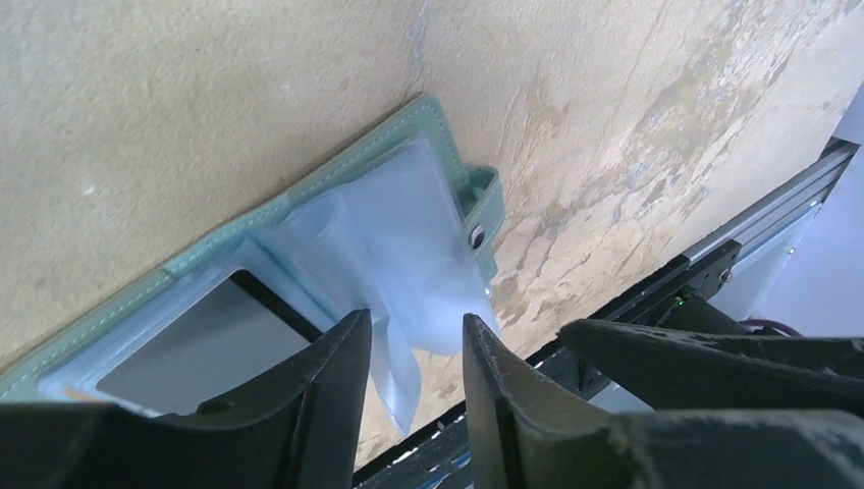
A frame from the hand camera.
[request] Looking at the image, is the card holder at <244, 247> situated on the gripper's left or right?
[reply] Pretty sure it's left.
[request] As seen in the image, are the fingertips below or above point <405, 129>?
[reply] The fingertips appear below point <405, 129> in the image.
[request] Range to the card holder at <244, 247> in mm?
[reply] That's 139 mm.
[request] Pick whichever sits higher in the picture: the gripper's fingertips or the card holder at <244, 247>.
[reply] In the picture, the card holder at <244, 247> appears higher than the gripper's fingertips.
